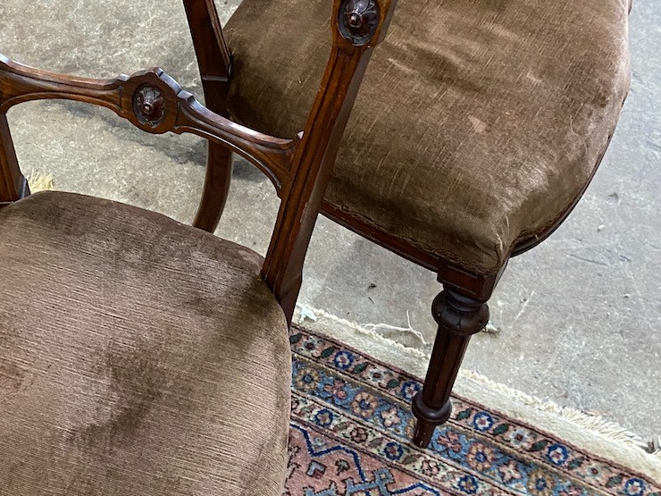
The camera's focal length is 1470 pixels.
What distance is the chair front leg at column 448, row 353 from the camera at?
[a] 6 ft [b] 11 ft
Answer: [a] 6 ft
